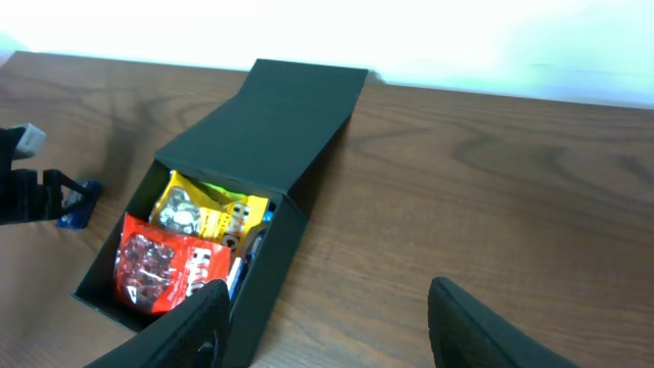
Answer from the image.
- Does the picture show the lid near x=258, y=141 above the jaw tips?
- Yes.
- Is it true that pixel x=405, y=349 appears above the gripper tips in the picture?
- No.
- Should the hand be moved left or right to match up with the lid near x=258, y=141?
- Left, judging by the image.
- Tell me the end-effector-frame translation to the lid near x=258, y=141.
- Shift 8.7 cm left, 5.8 cm down and 33.6 cm forward.
